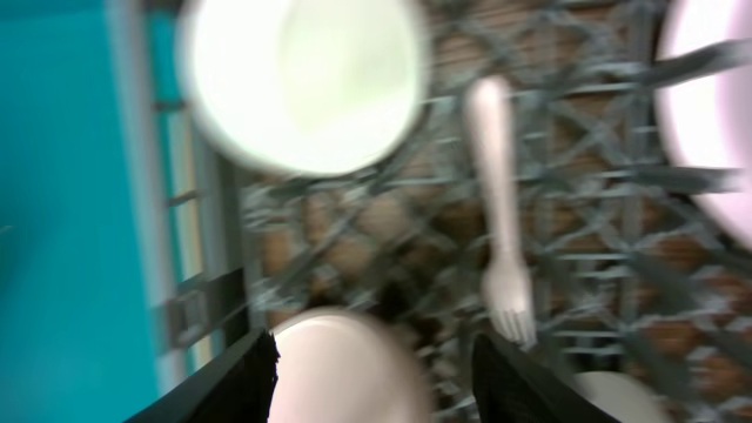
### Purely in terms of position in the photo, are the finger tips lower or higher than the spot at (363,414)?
Higher.

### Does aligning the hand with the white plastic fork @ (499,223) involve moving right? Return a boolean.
True

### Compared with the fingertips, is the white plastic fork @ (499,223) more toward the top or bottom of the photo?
Top.

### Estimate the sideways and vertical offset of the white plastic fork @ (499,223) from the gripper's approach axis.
82 mm right, 40 mm down.

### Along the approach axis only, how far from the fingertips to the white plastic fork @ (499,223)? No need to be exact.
~151 mm.

